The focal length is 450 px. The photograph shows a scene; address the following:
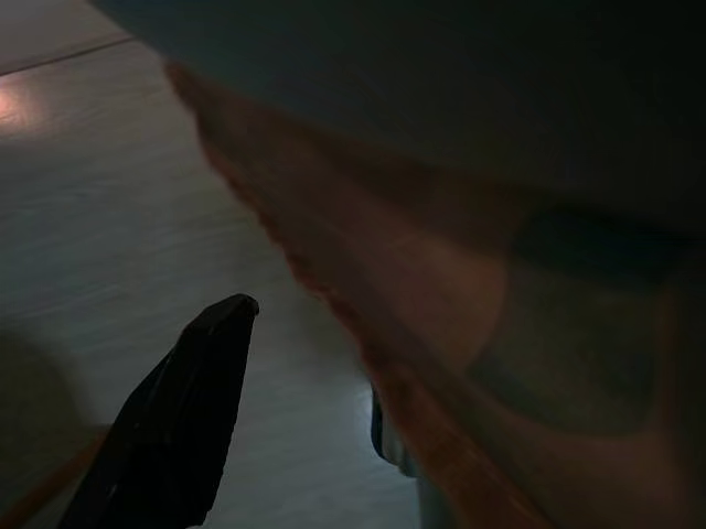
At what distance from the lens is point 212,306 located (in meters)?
0.11

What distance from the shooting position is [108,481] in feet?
0.21
